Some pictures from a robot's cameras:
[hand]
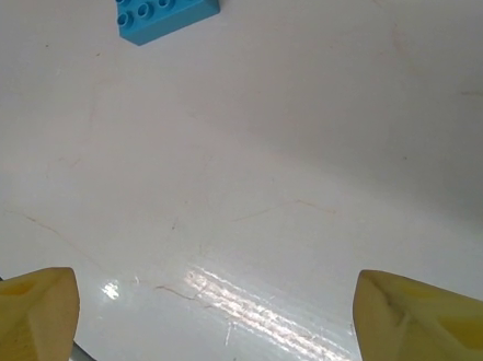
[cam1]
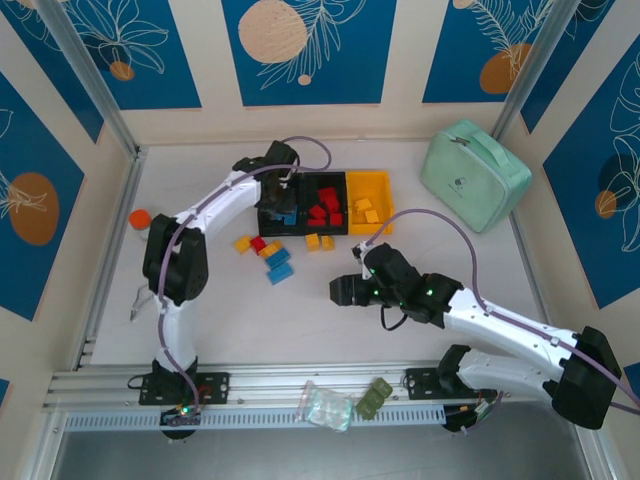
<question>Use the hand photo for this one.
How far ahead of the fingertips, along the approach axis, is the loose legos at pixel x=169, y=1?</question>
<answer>190 mm</answer>
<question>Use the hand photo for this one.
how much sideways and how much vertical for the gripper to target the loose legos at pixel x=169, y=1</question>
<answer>27 mm left, 30 mm up</answer>
